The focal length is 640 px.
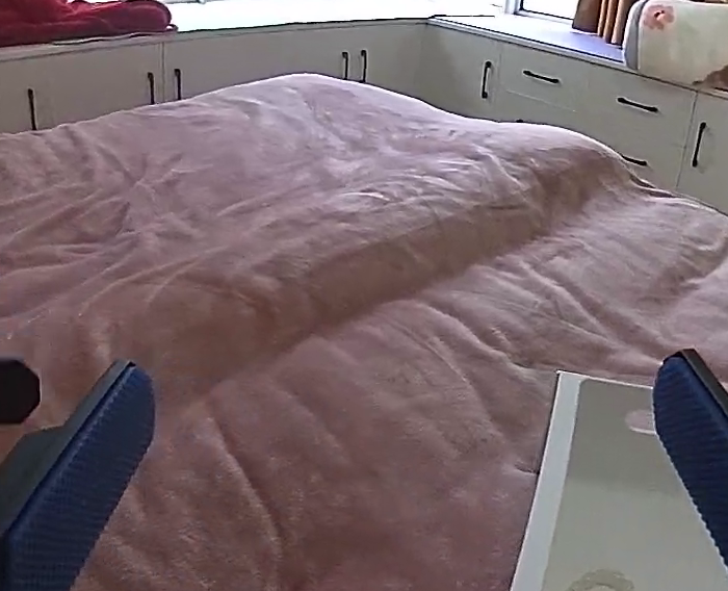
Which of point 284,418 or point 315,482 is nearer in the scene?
point 315,482

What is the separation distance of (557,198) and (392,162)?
240mm

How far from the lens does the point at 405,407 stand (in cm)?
48.3

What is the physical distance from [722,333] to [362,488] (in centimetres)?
42.0

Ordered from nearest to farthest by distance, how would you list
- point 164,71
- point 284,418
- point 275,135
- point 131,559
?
point 131,559 → point 284,418 → point 275,135 → point 164,71

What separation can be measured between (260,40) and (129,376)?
1.86 metres

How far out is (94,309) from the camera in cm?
52.6

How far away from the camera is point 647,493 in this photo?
428 mm

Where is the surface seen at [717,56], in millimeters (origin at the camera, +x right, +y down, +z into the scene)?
(943, -605, 1428)

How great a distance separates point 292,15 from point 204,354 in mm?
1734

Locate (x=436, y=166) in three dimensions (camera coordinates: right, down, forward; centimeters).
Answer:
(9.4, -16.6, 81.4)

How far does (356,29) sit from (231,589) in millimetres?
1977

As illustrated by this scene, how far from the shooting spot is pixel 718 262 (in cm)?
73.5

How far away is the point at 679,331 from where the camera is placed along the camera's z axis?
1.967ft

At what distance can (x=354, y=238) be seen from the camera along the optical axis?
0.65 metres

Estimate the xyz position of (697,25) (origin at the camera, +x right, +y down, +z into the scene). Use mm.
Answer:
(907, -703, 1449)

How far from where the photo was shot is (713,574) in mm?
361

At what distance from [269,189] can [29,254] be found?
336mm

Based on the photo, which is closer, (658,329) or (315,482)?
(315,482)

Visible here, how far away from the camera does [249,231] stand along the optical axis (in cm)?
66.8

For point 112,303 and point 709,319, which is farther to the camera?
point 709,319

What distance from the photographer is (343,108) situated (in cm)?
114.4

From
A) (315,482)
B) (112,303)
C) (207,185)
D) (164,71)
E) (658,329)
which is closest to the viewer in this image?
(315,482)
